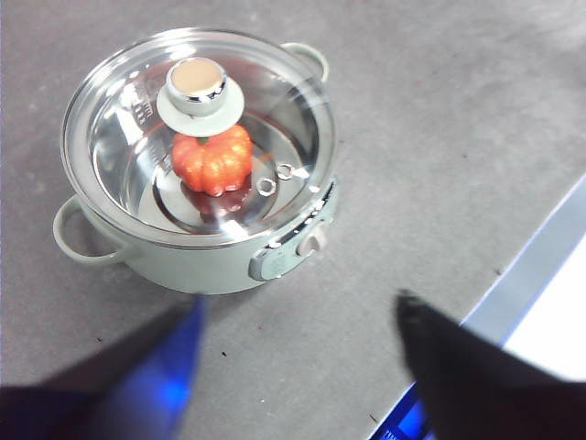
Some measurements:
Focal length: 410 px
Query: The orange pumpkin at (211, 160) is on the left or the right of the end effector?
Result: Left.
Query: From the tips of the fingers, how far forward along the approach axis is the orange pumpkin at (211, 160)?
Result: 0.281 m.
